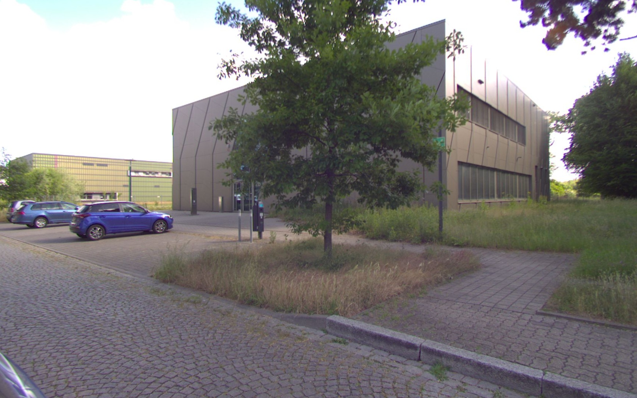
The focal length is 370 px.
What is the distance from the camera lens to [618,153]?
3835cm

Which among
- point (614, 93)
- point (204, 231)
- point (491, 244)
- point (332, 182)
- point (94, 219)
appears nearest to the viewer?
point (332, 182)

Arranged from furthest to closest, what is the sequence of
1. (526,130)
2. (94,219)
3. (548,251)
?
(526,130), (94,219), (548,251)

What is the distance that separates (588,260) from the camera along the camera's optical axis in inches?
297

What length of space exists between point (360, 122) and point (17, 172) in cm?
3303

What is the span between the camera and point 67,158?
2947 inches

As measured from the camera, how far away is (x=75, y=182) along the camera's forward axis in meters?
64.0

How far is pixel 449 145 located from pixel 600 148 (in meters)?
45.2

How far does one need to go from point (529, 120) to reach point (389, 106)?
110ft

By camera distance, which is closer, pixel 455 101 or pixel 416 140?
pixel 416 140

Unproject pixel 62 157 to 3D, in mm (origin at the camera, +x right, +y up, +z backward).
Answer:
(-52756, 8263, -74086)

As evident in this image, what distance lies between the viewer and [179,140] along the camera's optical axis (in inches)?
1386

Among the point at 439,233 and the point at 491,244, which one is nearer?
the point at 491,244

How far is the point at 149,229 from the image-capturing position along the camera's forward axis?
1581 cm

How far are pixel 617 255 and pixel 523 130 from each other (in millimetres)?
28740

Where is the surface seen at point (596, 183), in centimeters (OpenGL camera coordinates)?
(3119, 175, -4234)

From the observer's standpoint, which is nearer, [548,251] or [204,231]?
[548,251]

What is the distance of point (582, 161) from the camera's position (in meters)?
45.2

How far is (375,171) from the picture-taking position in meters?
7.45

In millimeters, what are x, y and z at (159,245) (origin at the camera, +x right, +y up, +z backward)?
(-5571, -1571, -12755)

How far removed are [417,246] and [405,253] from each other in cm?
242

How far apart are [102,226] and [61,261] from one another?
5.26m

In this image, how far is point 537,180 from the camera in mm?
36583
